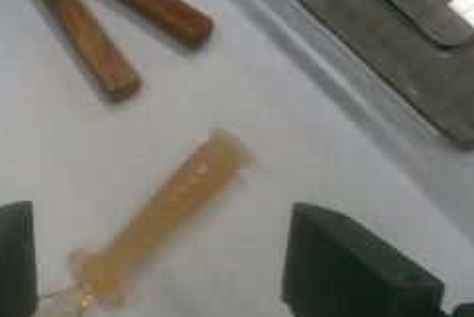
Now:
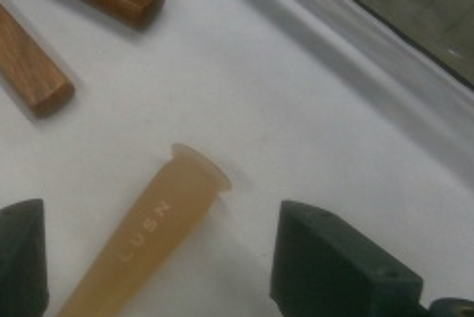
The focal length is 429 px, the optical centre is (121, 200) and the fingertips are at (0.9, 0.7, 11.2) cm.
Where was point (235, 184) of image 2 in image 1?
[252, 163]
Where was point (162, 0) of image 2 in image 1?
[211, 31]
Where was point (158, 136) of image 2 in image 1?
[198, 126]
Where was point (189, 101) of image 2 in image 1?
[224, 104]
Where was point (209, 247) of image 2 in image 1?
[227, 208]
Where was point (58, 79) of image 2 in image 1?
[130, 76]
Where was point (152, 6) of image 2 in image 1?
[204, 34]
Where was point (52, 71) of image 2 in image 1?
[126, 70]
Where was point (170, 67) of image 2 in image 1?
[211, 79]
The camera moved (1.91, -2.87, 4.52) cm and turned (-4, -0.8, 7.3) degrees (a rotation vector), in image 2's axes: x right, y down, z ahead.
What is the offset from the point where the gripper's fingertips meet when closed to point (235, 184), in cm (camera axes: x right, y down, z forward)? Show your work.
Same point in image 1: (252, 163)
Lens distortion: small
With the camera's turn undone = (252, 163) rotated by (4, 0.8, -7.3) degrees = (252, 115)
Disparity in y = 115 - 184 = -69 px
Pixels from centre = 115 - 200 = -85 px
Depth = (focal length · move down - pixels from centre · move ahead) / disparity = (429 · (-2.87) - (-85) · 4.52) / (-69) = (-1231.23 - (-384.2)) / (-69) = -847.03 / (-69) = 12.3 cm
Right of the camera = (x - centre x) · depth / focal length = (235 - 121) · 12.3 / 429 = 3.3 cm
Down from the camera = (y - centre y) · depth / focal length = (184 - 200) · 12.3 / 429 = -0.5 cm
From the fingertips = (right, down, depth) - fingertips = (3.3, -0.5, 12.3) - (0.9, 0.7, 11.2) = (2.4, -1.2, 1.1) cm
Between the fingers? maybe
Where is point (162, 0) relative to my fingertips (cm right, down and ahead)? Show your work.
Same point in image 1: (211, 31)
Lens distortion: small
With the camera's turn undone = (211, 31) rotated by (4, 0.8, -7.3) degrees = (195, -16)
Disparity in x = 195 - 162 = 33 px
Pixels from centre = 195 - 121 = 74 px
Depth = (focal length · move right - pixels from centre · move ahead) / disparity = (429 · 1.91 - 74 · 4.52) / 33 = (819.39 - 334.48) / 33 = 484.91 / 33 = 14.7 cm
Right of the camera = (x - centre x) · depth / focal length = (162 - 121) · 14.7 / 429 = 1.4 cm
Down from the camera = (y - centre y) · depth / focal length = (0 - 200) · 14.7 / 429 = -6.9 cm
From the fingertips = (right, down, depth) - fingertips = (1.4, -6.9, 14.7) - (0.9, 0.7, 11.2) = (0.5, -7.6, 3.5) cm
Between the fingers? no
